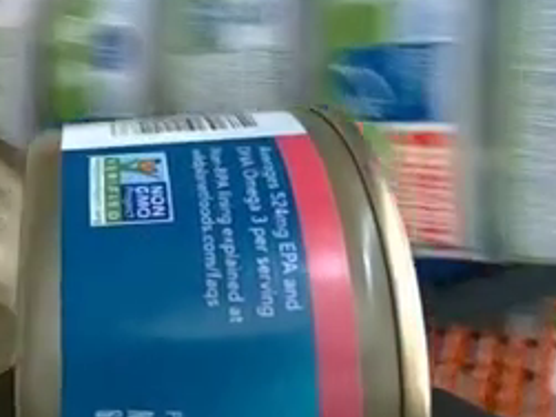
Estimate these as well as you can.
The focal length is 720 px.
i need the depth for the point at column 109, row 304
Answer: about 7.4 centimeters
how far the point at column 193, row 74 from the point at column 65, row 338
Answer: about 8.4 centimeters
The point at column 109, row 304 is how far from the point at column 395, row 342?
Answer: about 3.0 centimeters
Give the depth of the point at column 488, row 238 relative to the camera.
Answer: about 14.2 centimeters
